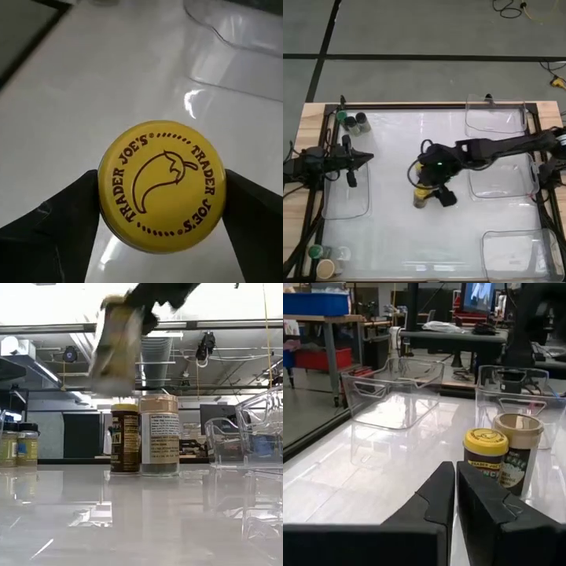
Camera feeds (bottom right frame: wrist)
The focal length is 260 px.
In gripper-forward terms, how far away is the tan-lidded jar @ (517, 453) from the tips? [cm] 18.2
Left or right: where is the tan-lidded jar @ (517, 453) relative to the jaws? right
